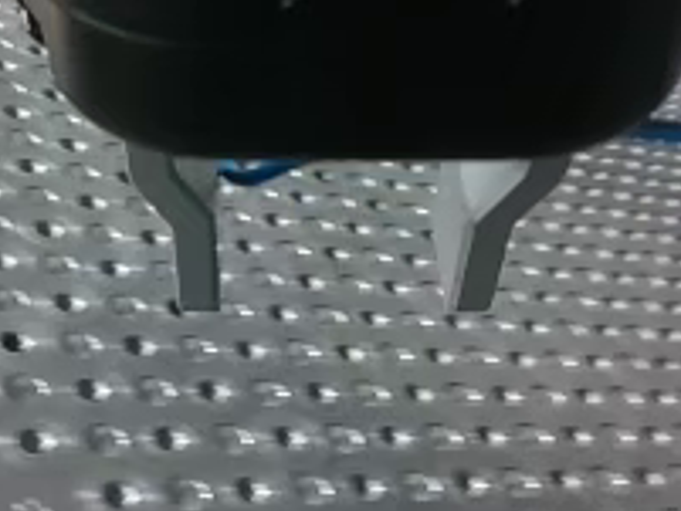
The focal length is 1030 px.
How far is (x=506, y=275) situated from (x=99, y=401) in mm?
155

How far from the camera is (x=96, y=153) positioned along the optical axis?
290mm

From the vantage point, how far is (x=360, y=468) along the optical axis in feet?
0.748

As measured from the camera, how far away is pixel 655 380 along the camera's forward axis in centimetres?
31.1

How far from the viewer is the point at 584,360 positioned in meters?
0.307

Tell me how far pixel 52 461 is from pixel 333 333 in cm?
9.1

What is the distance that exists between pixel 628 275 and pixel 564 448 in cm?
11.3

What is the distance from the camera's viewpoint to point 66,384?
0.211m

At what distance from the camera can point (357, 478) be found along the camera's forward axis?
0.225m

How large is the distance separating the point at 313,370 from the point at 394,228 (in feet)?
0.282

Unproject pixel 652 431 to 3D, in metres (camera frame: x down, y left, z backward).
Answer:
(0.047, -0.084, -0.287)

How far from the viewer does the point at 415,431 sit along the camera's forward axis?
24.6 centimetres

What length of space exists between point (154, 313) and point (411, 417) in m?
0.067

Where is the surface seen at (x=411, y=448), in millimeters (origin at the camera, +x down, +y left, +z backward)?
(45, -16, -241)

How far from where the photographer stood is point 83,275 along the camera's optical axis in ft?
0.796

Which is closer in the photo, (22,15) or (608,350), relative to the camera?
(608,350)

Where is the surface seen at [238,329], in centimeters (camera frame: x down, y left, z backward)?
(1.8, 2.5, -25.0)

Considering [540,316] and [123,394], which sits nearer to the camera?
[123,394]

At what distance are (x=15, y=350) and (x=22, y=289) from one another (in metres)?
0.018

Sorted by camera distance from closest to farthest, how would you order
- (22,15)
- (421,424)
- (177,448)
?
(177,448) → (421,424) → (22,15)

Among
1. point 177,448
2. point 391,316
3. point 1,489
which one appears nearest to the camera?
point 1,489

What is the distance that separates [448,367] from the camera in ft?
0.897

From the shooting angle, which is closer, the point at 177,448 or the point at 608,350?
the point at 177,448
